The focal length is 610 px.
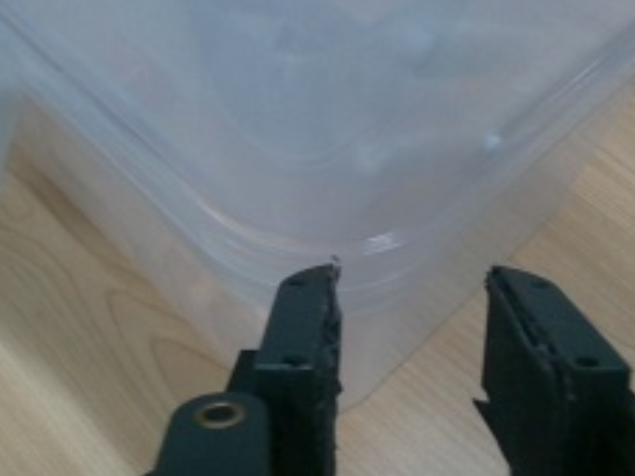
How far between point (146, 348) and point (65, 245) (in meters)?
0.059

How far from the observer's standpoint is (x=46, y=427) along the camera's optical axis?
210mm

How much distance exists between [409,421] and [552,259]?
98mm

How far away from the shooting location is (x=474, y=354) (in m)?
0.228

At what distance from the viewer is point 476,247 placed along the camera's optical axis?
0.713 feet

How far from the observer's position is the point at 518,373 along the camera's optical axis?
8.7cm

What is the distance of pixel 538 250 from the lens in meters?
0.257

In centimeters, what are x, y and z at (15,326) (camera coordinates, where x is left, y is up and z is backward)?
(11.1, -3.3, -23.1)

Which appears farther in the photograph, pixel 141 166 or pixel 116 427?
pixel 116 427

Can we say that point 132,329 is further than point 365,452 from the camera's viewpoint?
Yes

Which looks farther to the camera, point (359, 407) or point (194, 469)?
point (359, 407)

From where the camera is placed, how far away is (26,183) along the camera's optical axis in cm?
26.9

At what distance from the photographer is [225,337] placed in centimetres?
22.1

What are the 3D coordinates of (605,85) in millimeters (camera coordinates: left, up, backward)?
(-93, 49, -193)

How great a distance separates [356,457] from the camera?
0.205 metres

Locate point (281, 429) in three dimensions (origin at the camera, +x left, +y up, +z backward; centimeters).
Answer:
(0.5, -2.5, -7.7)

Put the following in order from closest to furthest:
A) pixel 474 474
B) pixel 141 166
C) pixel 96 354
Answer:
pixel 141 166 < pixel 474 474 < pixel 96 354

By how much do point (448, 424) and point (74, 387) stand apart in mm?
134

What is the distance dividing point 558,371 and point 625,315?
0.189 m

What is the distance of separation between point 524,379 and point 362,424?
13.6 centimetres

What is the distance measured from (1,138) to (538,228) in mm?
206

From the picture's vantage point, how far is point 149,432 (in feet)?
0.689

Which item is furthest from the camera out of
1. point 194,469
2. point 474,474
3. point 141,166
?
point 474,474
